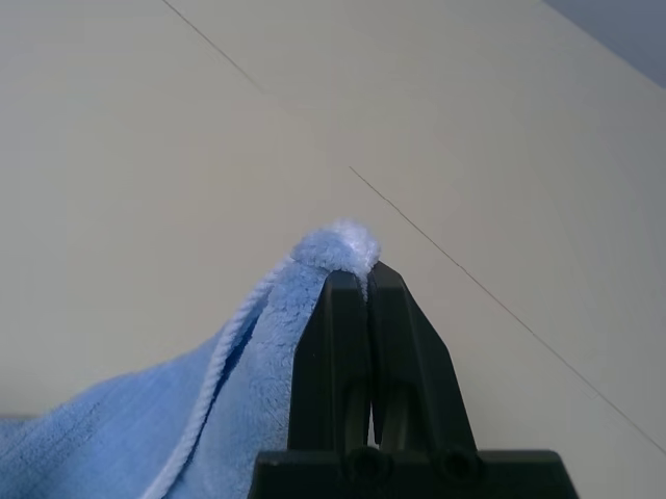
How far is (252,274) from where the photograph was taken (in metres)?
0.31
